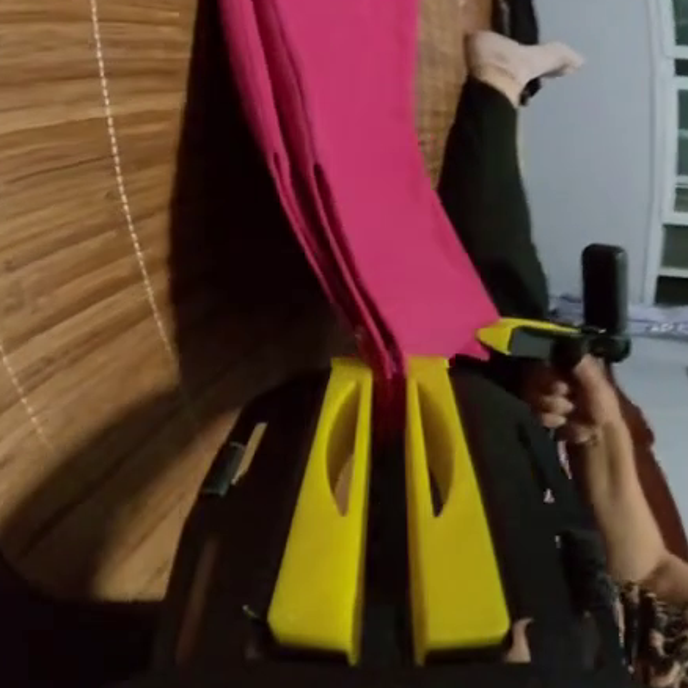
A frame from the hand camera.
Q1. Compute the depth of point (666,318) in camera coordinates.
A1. 203.8 centimeters

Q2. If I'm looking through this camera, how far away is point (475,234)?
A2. 57.0 centimeters

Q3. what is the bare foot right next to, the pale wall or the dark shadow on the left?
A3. the pale wall

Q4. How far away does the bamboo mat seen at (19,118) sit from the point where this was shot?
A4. 12.4 centimeters

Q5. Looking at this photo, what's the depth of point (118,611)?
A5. 17.2 centimeters

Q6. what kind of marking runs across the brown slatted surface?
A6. pale dashed lines, like stitching

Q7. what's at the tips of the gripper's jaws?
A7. folded pink fabric

